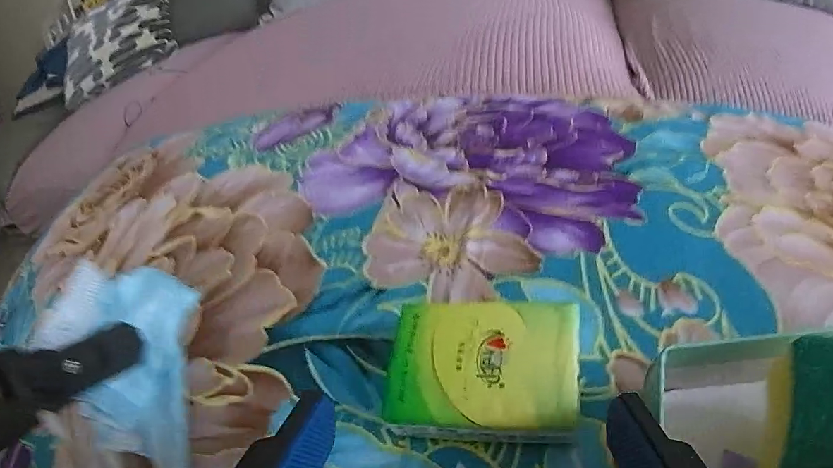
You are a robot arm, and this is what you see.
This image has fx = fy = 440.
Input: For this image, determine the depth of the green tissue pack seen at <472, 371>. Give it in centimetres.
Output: About 13.5 centimetres from the camera.
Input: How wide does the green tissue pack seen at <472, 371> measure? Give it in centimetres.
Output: Around 6.1 centimetres, I'd say.
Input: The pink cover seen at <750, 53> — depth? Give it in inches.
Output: Approximately 12.6 inches.
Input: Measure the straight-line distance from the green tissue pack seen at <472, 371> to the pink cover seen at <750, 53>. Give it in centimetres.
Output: Approximately 42.3 centimetres.
